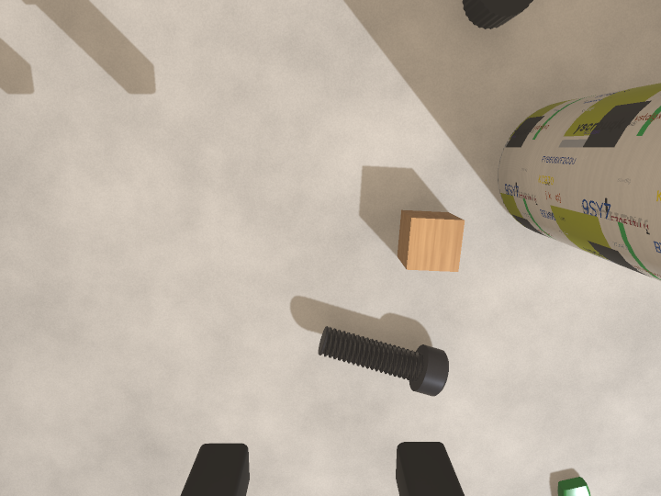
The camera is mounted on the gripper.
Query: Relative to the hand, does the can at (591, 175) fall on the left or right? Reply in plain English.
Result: In this image, the can at (591, 175) sits on the gripper's right.
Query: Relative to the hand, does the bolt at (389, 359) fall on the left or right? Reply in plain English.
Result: In this image, the bolt at (389, 359) sits on the gripper's right.
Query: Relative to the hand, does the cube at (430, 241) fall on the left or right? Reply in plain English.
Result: In this image, the cube at (430, 241) sits on the gripper's right.
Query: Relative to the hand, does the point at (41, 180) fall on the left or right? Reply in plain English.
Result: In this image, the point at (41, 180) sits on the gripper's left.
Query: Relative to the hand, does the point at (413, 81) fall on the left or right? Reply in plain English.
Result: In this image, the point at (413, 81) sits on the gripper's right.
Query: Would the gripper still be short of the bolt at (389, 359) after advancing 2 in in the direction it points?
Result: yep
